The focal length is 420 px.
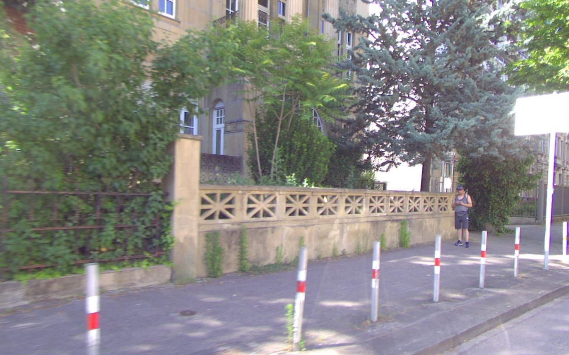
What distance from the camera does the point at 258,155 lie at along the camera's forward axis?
10.4 metres

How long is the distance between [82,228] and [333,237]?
4903 mm

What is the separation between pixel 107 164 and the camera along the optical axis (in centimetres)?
530

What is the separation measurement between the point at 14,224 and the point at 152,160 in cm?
176

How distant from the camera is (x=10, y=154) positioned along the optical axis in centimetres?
479

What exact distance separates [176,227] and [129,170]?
99cm

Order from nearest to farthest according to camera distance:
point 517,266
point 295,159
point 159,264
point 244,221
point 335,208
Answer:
point 159,264 → point 244,221 → point 517,266 → point 335,208 → point 295,159

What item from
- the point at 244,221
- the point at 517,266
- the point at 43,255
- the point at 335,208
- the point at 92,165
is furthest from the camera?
the point at 335,208

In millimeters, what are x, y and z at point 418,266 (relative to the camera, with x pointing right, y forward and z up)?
(2553, 8044, -1632)

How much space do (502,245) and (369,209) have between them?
16.0 feet

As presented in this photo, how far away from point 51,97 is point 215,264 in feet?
10.3

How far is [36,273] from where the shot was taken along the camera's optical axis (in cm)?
480

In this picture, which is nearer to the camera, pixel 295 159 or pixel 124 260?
pixel 124 260

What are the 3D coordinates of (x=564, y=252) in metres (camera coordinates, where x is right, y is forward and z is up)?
(7.51, 11.35, -1.95)

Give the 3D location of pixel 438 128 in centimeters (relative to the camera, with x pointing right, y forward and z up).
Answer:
(419, 1167, 129)

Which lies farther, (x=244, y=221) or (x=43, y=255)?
(x=244, y=221)

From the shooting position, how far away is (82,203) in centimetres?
549

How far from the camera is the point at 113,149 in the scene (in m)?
5.47

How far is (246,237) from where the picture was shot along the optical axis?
6.91 metres

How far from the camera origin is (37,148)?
4886 millimetres

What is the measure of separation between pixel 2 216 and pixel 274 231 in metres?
4.11

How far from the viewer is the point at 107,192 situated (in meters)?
5.42

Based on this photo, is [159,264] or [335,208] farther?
[335,208]
